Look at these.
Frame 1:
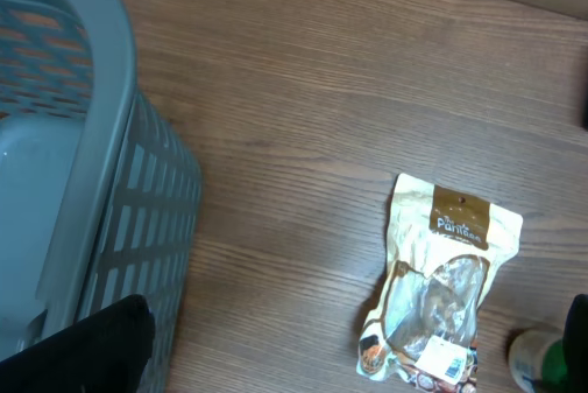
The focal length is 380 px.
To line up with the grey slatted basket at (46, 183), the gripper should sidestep left.
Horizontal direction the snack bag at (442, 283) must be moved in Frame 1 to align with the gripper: left.
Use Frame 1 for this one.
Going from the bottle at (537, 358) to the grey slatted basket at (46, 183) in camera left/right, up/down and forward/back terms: 51 cm to the left, 17 cm up and 4 cm forward.
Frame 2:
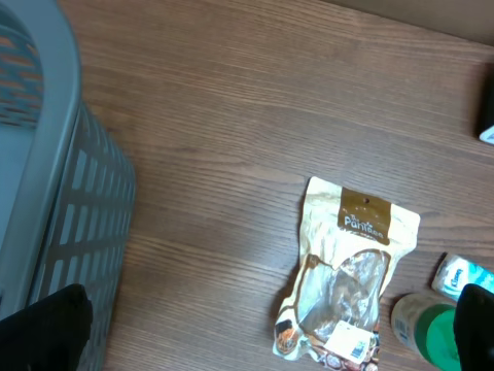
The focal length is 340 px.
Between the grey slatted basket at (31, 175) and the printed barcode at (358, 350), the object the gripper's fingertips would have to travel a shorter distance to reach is the grey slatted basket.
